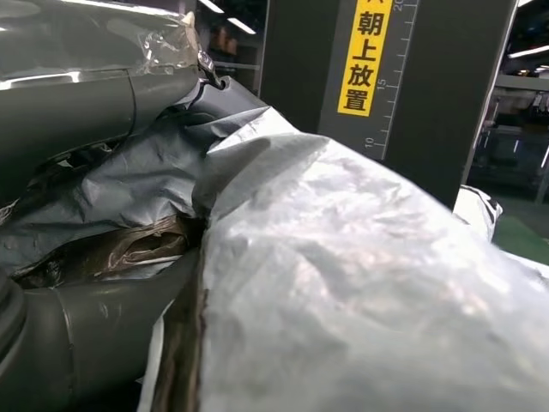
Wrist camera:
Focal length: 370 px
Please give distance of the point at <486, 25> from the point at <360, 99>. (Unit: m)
0.081 m.
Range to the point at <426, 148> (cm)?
25.3 cm.
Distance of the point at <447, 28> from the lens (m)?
0.233 m.
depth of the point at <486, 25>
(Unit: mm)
228 mm.
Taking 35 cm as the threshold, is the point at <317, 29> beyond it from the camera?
No.
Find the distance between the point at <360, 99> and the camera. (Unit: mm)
254 mm.
